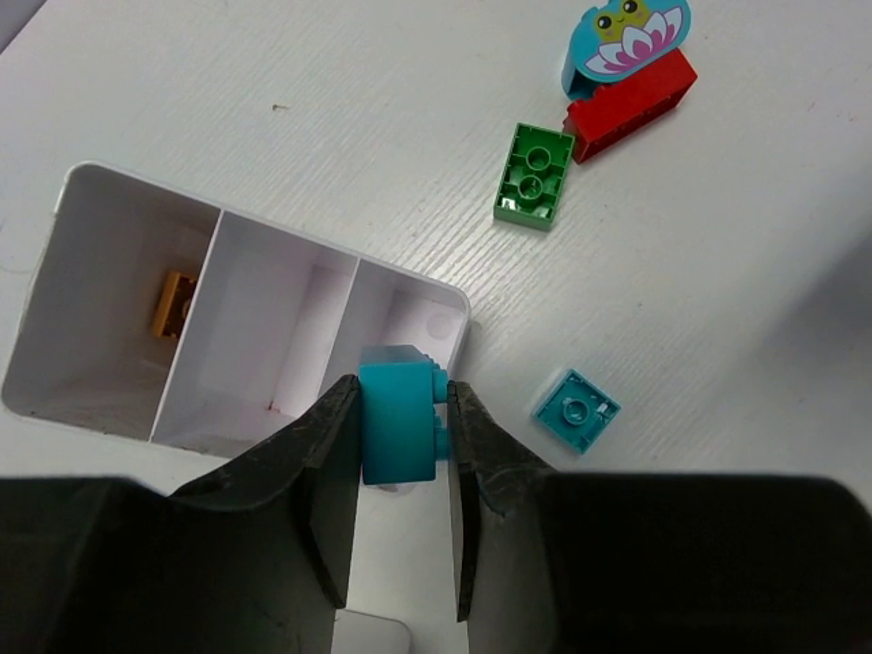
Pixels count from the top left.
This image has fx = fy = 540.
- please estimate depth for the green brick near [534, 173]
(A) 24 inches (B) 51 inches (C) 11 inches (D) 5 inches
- (C)
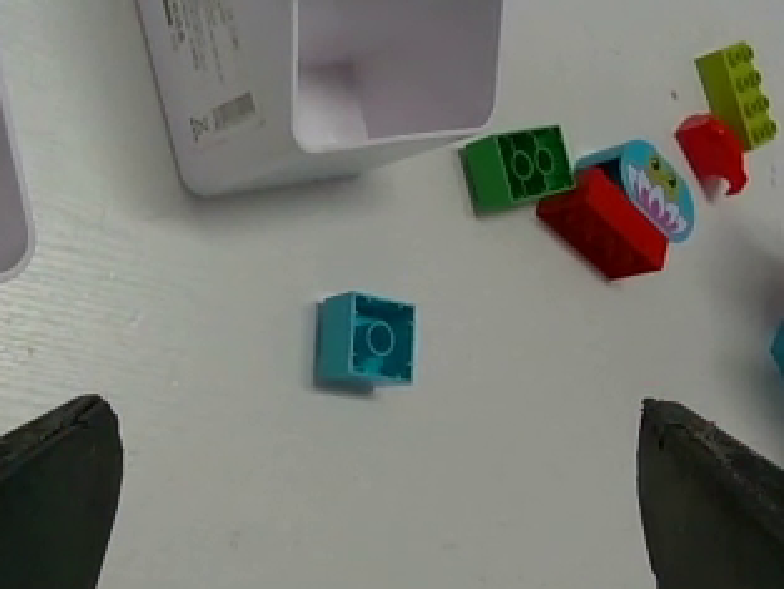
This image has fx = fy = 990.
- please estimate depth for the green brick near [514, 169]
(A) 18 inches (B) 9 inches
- (A)
